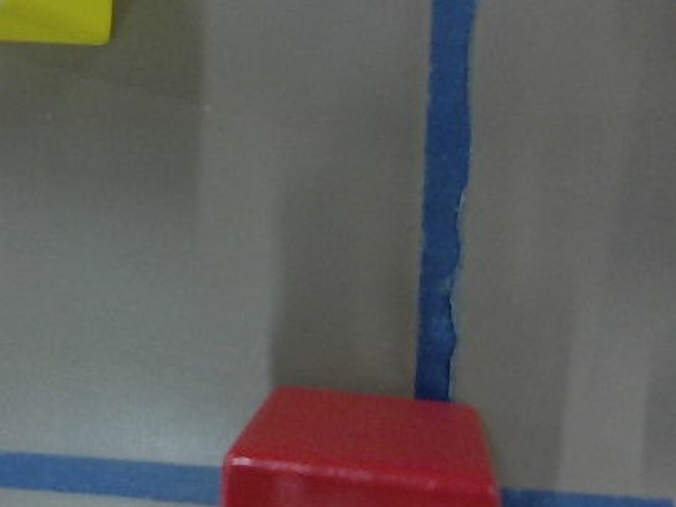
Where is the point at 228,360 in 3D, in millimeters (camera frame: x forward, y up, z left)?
(186, -26, 26)

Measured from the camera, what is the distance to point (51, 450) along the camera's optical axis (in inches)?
7.60

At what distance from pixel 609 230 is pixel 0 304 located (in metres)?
0.145

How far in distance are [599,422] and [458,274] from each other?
1.82 inches

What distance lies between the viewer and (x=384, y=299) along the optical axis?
181mm

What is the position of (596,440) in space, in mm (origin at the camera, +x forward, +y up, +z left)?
(179, -43, -59)

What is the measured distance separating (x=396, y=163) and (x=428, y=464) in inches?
2.72

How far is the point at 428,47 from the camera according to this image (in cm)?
17.4

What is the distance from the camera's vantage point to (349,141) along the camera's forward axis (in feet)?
0.584

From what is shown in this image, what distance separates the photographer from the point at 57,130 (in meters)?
0.185

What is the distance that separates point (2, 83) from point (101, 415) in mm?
84

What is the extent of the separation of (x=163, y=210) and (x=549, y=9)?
0.097m

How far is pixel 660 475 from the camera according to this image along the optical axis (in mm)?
178

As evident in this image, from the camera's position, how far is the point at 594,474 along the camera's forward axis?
17.9cm

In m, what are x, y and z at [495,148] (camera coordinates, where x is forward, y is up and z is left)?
(0.175, 0.023, -0.035)

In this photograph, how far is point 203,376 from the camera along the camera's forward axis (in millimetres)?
187

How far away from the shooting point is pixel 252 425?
0.507ft
